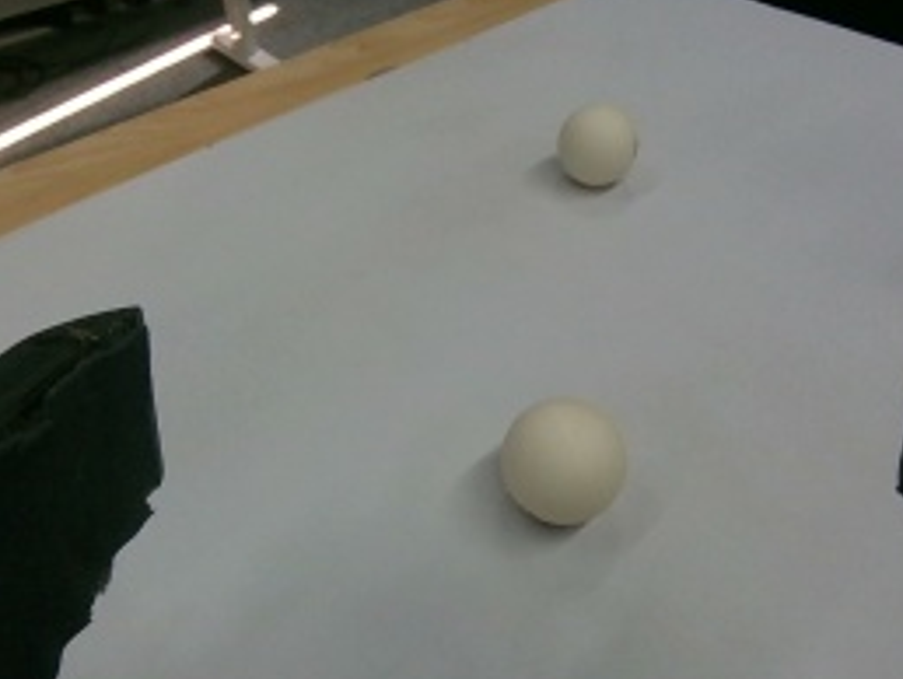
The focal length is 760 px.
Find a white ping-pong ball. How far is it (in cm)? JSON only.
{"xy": [565, 460], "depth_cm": 22.9}
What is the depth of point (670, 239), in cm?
36.3
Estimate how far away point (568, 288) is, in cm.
33.8
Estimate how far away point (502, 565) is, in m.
0.242
